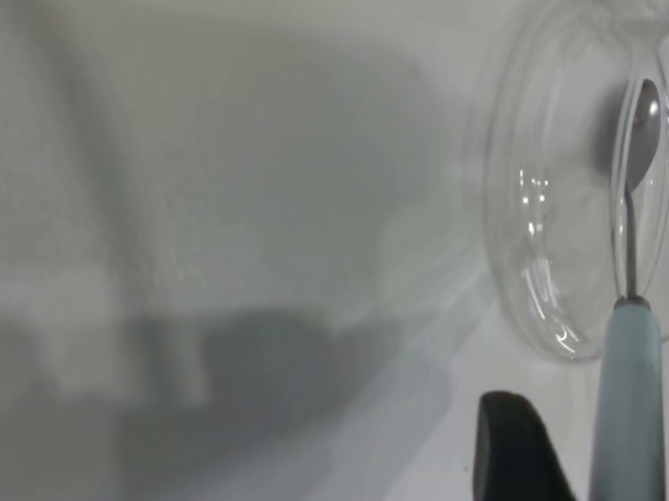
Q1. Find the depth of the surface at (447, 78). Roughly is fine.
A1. approx. 0.15 meters

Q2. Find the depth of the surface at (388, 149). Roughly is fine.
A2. approx. 0.14 meters

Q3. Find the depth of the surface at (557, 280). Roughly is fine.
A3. approx. 0.19 meters

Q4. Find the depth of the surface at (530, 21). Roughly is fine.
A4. approx. 0.17 meters

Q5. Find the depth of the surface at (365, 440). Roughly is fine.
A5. approx. 0.14 meters

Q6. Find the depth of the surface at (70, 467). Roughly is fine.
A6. approx. 0.10 meters

